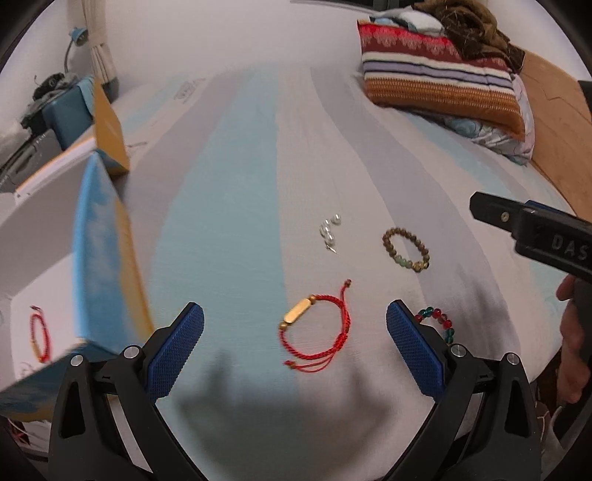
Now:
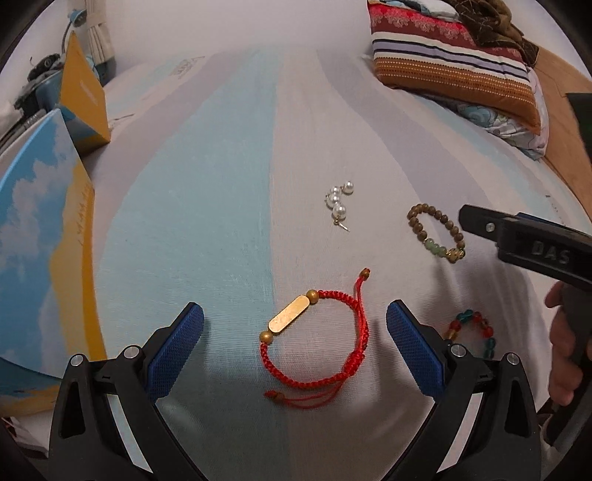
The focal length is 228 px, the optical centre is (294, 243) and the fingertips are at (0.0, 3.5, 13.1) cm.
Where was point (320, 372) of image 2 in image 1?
[320, 348]
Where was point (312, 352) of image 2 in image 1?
[313, 336]
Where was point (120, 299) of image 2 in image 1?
[170, 309]
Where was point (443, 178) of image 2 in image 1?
[418, 201]
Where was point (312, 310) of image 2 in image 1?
[312, 308]
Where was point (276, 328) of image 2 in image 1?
[289, 320]
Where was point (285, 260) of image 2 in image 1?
[292, 275]
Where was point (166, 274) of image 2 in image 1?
[206, 288]
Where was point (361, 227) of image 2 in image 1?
[346, 250]
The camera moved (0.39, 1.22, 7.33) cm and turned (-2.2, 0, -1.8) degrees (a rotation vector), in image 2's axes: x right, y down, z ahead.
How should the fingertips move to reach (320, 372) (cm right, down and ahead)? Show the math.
Same point in image 1: (320, 348)
Lens distortion: noticeable, but triangulation still works here
Corrected for the turn = (320, 348) rotated by (2.2, 0, 1.8) degrees = (316, 338)
Disparity in y = 338 - 372 = -34 px
Pixels from centre = 338 - 243 = 95 px
Depth = (focal length × move down - pixels from centre × move ahead) / disparity = (228 × 1.22 - 95 × 7.33) / (-34) = (278.16 - 696.35) / (-34) = -418.19 / (-34) = 12.3 cm
Right of the camera ≈ 1.6 cm
Down from the camera ≈ 8.0 cm
Offset = (right, down, depth) - fingertips = (1.6, 8.0, 12.3) - (0.0, 3.5, 13.1) = (1.6, 4.5, -0.8) cm
Between the fingers? no
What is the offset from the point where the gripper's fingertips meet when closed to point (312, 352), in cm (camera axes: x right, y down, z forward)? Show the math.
Same point in image 1: (313, 336)
Lens distortion: small
Corrected for the turn = (313, 336) rotated by (2.2, 0, 1.8) degrees = (310, 326)
Disparity in y = 326 - 352 = -26 px
Pixels from centre = 326 - 243 = 83 px
Depth = (focal length × move down - pixels from centre × move ahead) / disparity = (228 × 1.22 - 83 × 7.33) / (-26) = (278.16 - 608.39) / (-26) = -330.23 / (-26) = 12.7 cm
Right of the camera ≈ 1.1 cm
Down from the camera ≈ 6.7 cm
Offset = (right, down, depth) - fingertips = (1.1, 6.7, 12.7) - (0.0, 3.5, 13.1) = (1.1, 3.2, -0.4) cm
Between the fingers? no
